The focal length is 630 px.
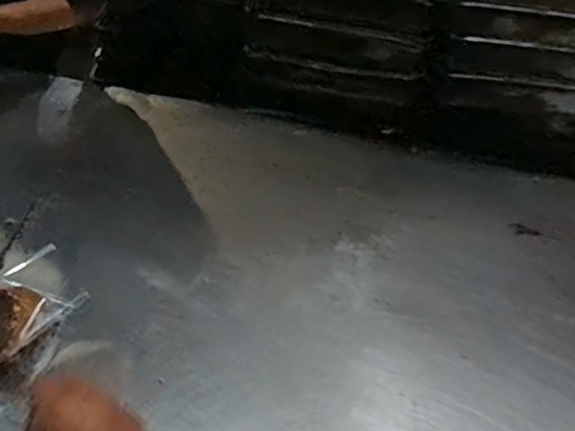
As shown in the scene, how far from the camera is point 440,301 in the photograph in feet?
3.165

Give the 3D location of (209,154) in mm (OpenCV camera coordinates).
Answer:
(-140, -108, 1073)

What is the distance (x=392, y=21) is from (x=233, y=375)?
0.765 m

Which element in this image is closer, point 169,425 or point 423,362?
point 169,425

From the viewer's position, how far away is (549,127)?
133.4 centimetres

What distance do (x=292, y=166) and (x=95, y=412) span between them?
71.3 cm

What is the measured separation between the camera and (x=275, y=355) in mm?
859

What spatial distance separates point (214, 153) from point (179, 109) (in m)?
0.139

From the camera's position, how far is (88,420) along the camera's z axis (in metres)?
0.407

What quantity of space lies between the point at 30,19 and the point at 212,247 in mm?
552

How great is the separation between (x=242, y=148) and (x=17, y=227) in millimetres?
398

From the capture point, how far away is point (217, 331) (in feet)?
2.830

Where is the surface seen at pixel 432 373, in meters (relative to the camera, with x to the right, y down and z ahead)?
(0.185, 0.204, 0.890)

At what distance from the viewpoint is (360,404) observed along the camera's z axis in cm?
84.2

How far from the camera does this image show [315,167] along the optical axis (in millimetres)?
1092

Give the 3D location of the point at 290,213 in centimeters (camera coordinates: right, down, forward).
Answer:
(-0.1, -0.7, 102.5)

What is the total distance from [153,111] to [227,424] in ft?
1.964

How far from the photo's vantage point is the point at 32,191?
0.960 metres

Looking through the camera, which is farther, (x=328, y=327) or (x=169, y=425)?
(x=328, y=327)

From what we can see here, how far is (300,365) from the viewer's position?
0.857 metres
